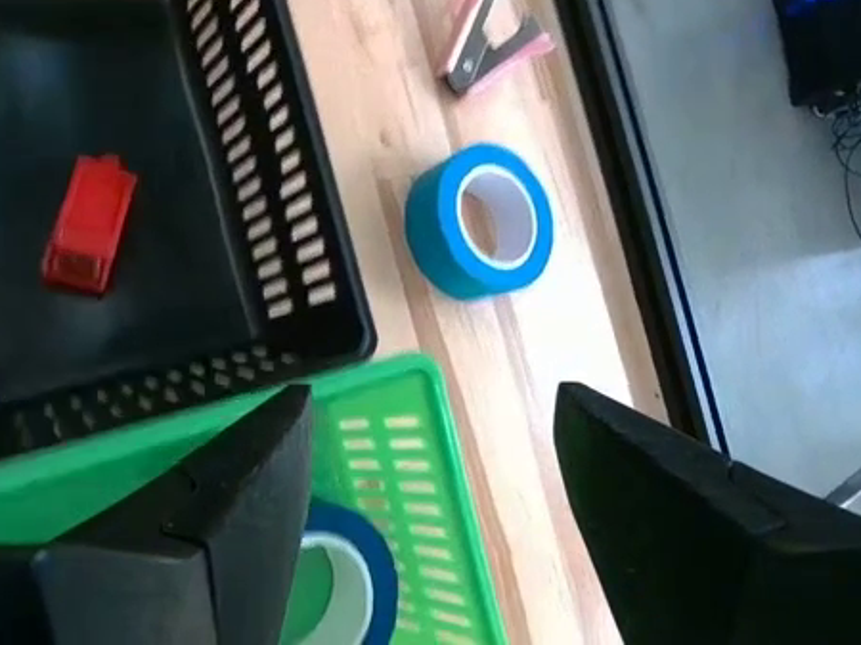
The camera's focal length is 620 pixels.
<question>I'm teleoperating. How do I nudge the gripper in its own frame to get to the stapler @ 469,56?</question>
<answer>right 27 mm, up 62 mm, forward 197 mm</answer>
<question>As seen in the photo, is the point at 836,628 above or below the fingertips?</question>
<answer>below</answer>
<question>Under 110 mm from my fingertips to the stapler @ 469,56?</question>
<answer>no</answer>
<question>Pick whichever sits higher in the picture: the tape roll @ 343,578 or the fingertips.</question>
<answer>the fingertips</answer>
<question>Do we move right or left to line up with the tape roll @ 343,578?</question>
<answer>left</answer>
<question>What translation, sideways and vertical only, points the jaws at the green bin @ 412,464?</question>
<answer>left 1 mm, down 59 mm</answer>
